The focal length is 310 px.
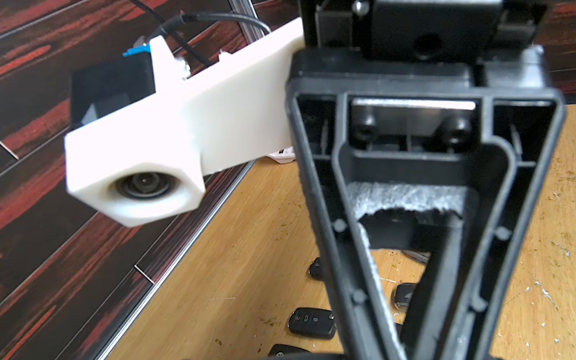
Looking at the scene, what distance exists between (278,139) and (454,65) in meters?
0.063

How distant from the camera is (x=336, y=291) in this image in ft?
0.230

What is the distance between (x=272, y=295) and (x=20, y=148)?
37.6 cm

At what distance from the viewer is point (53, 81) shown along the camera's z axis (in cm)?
48.9

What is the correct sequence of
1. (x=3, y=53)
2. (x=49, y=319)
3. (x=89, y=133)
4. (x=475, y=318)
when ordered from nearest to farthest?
(x=475, y=318) < (x=89, y=133) < (x=3, y=53) < (x=49, y=319)

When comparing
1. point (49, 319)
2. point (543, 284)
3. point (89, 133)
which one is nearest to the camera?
point (89, 133)

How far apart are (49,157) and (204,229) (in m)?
0.264

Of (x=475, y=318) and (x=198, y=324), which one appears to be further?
(x=198, y=324)

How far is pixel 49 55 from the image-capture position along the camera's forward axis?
0.484m

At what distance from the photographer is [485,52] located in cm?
7.4

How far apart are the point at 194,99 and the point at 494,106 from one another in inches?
3.34

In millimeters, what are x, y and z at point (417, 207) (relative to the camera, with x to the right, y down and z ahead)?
(35, 7, 80)

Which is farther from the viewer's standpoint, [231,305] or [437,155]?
[231,305]

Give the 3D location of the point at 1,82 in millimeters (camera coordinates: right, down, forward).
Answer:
(-344, -109, 447)

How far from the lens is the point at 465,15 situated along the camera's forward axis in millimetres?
67

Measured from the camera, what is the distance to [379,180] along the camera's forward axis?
0.270 feet

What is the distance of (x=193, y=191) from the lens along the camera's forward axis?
11.4cm

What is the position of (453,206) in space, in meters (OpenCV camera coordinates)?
(0.044, 0.007, 0.077)

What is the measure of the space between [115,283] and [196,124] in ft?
1.805

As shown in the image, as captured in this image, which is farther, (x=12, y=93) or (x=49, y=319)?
(x=49, y=319)

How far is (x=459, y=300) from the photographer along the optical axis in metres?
0.063

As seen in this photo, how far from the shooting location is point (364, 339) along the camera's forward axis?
6.6cm

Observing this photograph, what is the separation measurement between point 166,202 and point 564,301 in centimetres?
40.6
